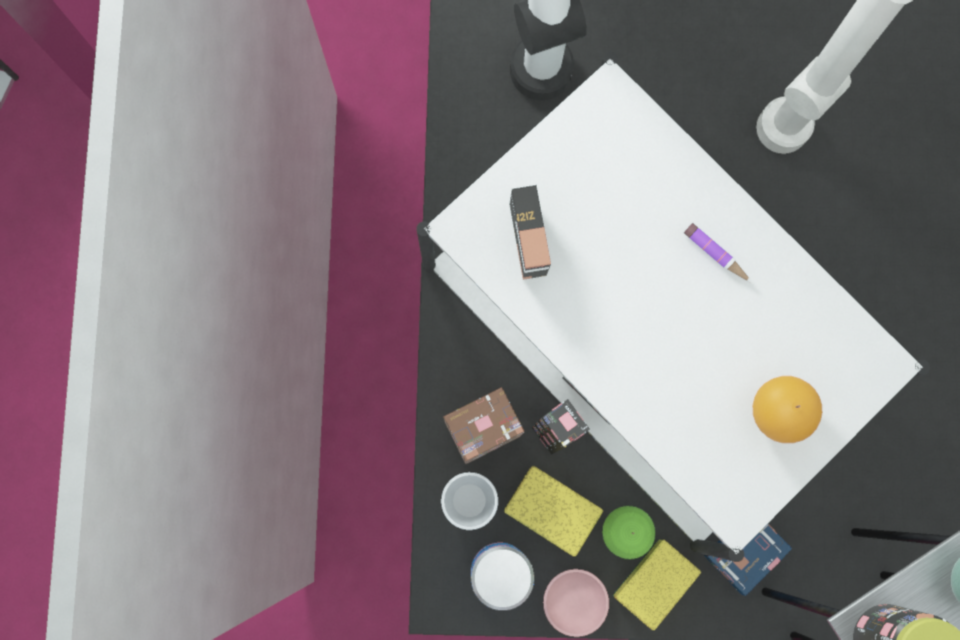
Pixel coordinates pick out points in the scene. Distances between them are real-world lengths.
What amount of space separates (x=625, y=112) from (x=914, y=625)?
63.5 centimetres

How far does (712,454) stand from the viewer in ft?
4.00

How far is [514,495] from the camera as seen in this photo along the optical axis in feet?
4.54

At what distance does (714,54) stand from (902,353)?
514 mm

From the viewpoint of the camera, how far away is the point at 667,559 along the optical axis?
1373 millimetres

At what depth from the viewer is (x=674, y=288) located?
1249 mm

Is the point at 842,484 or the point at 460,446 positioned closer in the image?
the point at 460,446

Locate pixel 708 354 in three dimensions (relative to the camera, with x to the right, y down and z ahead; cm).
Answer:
(25.8, 3.9, 123.7)

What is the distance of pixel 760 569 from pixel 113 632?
792mm

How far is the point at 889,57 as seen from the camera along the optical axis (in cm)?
152.0

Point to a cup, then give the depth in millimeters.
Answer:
[469,501], 1412 millimeters

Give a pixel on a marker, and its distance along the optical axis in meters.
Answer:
[715,251], 1.240 meters

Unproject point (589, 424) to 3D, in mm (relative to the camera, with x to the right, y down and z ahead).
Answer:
(142, 136, 1422)

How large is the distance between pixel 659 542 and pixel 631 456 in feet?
0.37

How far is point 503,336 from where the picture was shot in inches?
56.66

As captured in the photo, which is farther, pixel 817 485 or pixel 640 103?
pixel 817 485

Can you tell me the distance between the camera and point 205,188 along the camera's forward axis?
127.5 centimetres

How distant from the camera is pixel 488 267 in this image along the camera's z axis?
1250 millimetres

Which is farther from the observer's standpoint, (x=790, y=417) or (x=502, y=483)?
(x=502, y=483)
